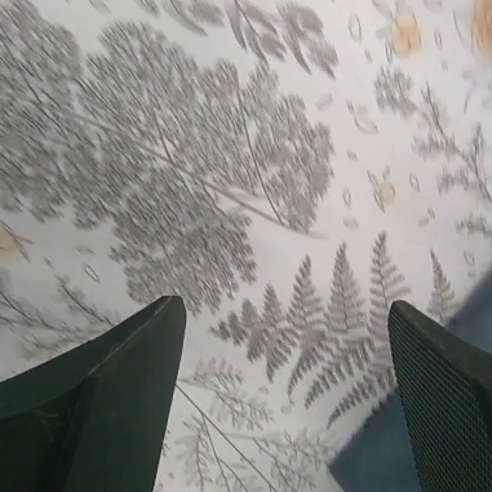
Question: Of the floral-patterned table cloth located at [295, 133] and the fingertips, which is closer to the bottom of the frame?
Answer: The fingertips.

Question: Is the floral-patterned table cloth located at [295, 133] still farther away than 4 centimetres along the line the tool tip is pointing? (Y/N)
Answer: Y.

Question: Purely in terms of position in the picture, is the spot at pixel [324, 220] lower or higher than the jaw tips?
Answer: Higher.

